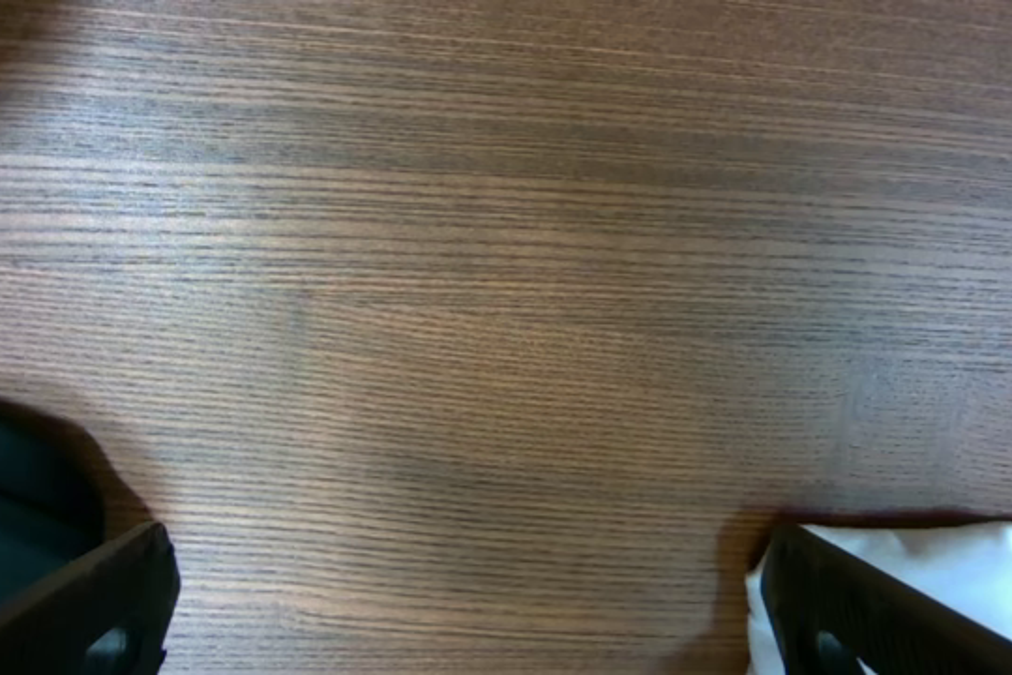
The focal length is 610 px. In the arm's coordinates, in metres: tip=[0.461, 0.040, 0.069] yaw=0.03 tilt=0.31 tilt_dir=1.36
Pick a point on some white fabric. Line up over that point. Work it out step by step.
White fabric: pixel (992, 569)
Where the gripper would land: (453, 416)
Offset right in the picture ≈ 0.174 m
Offset up in the picture ≈ -0.052 m
Picture right, in the arm's axes = (cos(yaw), sin(yaw)) = (cos(0.03), sin(0.03)) = (1.000, 0.030)
Picture up, in the arm's axes = (-sin(yaw), cos(yaw)) = (-0.030, 1.000)
Move = offset right × picture right + offset up × picture up = 0.174 × (1.000, 0.030) + (-0.052) × (-0.030, 1.000) = (0.176, -0.047) m
Target = tip + move = (0.461, 0.040) + (0.176, -0.047) = (0.637, -0.007) m
Distance to move = √(0.176² + (-0.047)²) = 0.182 m
Lined up already (within 0.02 m)? 0.182 ≥ 0.02, so no
